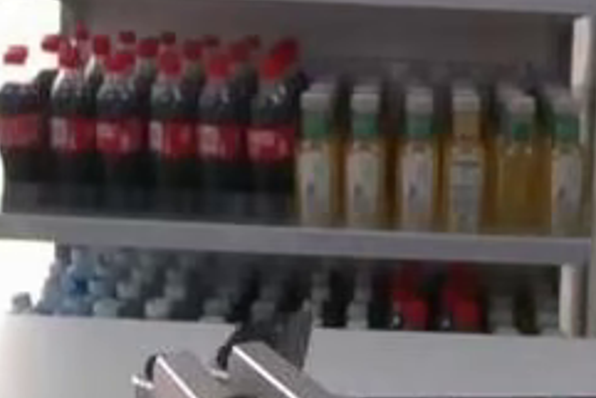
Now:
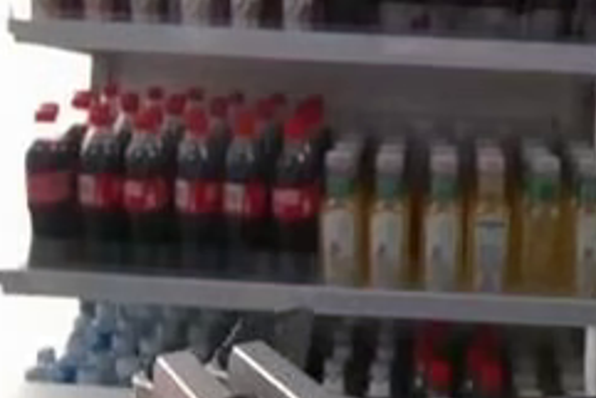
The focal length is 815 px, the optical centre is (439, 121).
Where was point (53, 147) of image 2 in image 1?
[22, 90]
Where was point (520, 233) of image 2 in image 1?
[495, 174]
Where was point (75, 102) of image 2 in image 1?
[44, 45]
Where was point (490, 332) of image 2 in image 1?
[466, 269]
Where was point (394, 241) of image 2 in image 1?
[370, 182]
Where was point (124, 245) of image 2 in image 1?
[99, 189]
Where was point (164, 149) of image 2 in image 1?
[136, 92]
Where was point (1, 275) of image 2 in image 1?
out of view
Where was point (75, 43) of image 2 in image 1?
out of view
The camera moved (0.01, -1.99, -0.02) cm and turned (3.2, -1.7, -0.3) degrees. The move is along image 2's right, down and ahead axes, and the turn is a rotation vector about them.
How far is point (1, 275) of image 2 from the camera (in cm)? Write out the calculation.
Match in image 1: out of view, so can't triangulate
Depth: about 117.3 cm
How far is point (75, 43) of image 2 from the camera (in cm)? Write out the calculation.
Match in image 1: out of view, so can't triangulate
Depth: about 116.2 cm
